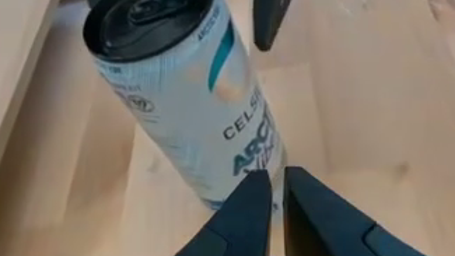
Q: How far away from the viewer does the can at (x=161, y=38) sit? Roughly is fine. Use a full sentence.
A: From the viewpoint of this photo, the can at (x=161, y=38) is 16 cm away.
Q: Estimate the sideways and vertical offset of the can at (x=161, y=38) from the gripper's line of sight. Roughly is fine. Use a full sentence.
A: In the plane perpendicular to the gripper's axis, the tool must move to align with the can at (x=161, y=38) by 3 cm left and 2 cm up.
